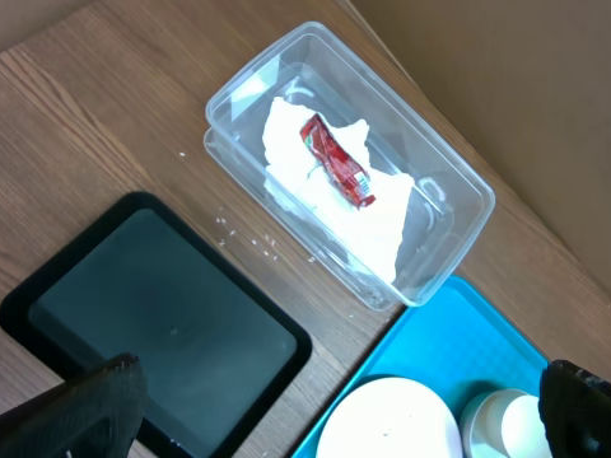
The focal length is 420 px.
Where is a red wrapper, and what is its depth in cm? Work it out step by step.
Pixel: (348, 173)
Edges: (305, 124), (370, 202)
Span in pixels = sqrt((370 - 305)^2 + (202 - 124)^2) = 102 px
Physical span ≈ 13.4 cm
Depth = focal length * physical span / span in pixels = 420 * 13.4 / 102 = 55.2 cm
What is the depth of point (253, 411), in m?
0.469
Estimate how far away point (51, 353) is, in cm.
42.0
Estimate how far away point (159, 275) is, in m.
0.467
